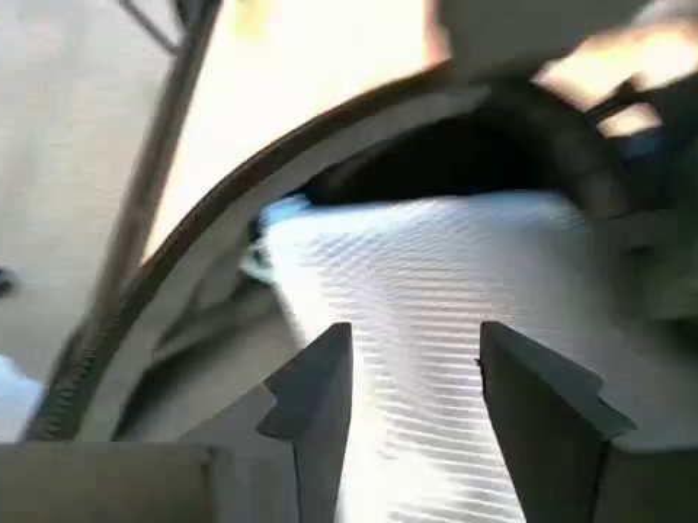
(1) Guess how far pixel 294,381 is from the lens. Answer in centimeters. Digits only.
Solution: 7.5
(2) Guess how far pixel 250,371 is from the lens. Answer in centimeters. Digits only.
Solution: 24.0
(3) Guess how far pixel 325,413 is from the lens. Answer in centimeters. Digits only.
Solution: 7.2
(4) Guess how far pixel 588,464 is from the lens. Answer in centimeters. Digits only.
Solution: 6.0
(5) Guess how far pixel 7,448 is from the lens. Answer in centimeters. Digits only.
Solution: 3.6
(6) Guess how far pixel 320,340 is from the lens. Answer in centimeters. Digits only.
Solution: 9.3
